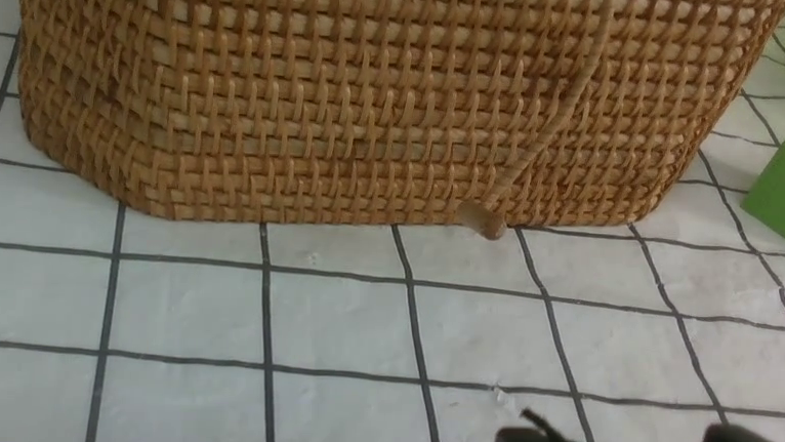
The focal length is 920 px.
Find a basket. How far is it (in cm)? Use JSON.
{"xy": [405, 65], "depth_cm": 28.6}
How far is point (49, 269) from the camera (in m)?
0.297
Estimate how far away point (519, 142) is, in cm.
31.4
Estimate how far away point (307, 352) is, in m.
0.291
